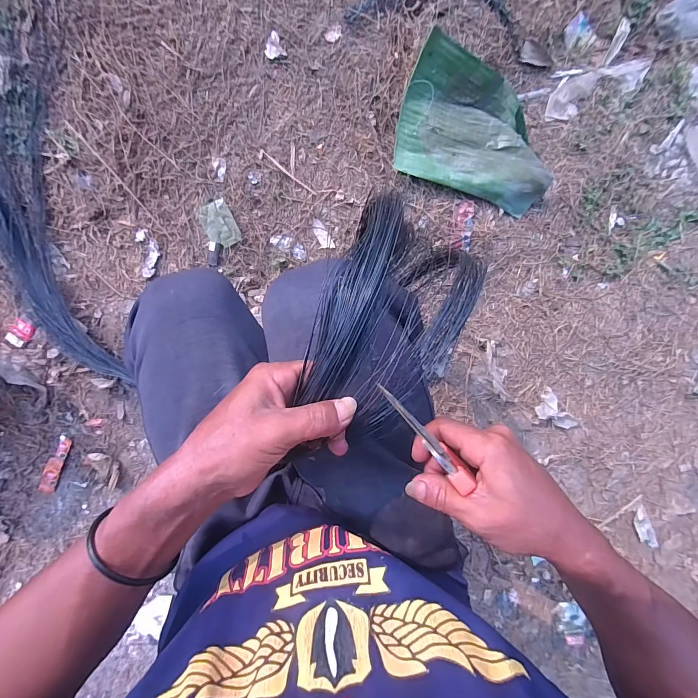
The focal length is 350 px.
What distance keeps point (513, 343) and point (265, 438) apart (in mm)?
576

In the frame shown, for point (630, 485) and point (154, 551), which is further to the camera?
point (630, 485)

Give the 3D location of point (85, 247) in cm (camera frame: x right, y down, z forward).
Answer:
(-45.9, -17.7, 61.1)

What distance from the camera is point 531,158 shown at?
0.606 meters

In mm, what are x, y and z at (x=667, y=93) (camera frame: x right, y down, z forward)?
(585, -469, 643)

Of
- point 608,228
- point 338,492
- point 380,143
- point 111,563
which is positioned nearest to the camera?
point 111,563

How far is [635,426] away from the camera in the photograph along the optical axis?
2.294 feet

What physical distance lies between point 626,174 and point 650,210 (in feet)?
0.287

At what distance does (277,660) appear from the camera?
0.212 meters

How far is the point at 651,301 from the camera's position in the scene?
0.679m

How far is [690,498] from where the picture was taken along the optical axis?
29.14 inches

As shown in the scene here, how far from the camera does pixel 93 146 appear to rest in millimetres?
571

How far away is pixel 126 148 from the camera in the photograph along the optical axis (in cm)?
57.3

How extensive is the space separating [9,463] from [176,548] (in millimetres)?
635

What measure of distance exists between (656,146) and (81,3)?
1009 millimetres

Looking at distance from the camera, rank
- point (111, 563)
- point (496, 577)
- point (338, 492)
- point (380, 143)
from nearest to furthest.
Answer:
1. point (111, 563)
2. point (338, 492)
3. point (380, 143)
4. point (496, 577)

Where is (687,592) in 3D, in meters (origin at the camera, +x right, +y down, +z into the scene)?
(0.743, 0.534, 0.769)

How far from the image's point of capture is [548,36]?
613 mm

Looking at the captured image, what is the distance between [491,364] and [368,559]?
0.480m

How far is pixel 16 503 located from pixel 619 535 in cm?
120.2

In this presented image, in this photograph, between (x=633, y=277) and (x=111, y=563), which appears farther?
(x=633, y=277)

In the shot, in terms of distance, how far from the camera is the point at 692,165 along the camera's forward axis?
2.211ft

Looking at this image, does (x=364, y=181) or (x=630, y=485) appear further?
(x=630, y=485)
